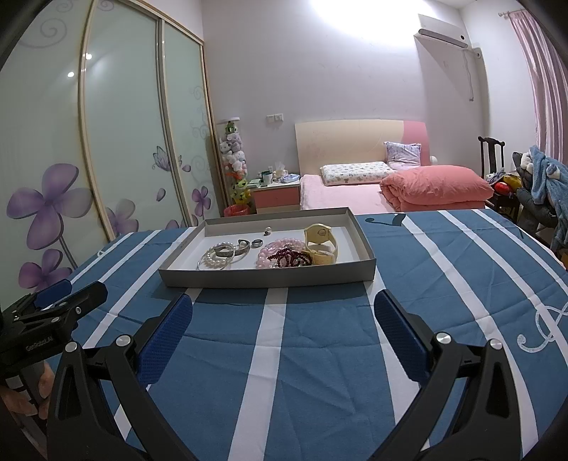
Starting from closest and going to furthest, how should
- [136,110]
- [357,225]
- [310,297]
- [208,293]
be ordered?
[310,297] < [208,293] < [357,225] < [136,110]

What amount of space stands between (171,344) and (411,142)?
2.548 metres

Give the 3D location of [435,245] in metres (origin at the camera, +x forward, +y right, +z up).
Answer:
(0.328, 0.274, -0.028)

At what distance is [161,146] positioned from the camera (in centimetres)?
134.7

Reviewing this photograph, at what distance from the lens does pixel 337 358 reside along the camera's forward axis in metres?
0.183

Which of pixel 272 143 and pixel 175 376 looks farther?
pixel 272 143

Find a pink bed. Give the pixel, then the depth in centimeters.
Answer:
[408,188], 105.2 centimeters

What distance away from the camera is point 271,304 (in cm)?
26.9

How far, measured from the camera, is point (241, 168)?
2152 mm

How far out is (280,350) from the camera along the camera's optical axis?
7.94 inches

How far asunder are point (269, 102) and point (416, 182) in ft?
5.570

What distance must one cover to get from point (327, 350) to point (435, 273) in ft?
0.662

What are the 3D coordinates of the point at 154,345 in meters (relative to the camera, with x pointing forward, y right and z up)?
(0.064, -0.049, -0.044)

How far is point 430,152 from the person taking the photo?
79.59 inches

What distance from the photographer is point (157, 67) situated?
1128mm

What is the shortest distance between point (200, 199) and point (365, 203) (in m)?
1.411

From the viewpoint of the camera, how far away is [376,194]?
59.98 inches

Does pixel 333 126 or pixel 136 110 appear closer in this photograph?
pixel 136 110

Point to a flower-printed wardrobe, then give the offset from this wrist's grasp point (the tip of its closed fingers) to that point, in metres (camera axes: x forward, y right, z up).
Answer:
(107, 142), offset (0.697, -0.960, 0.514)
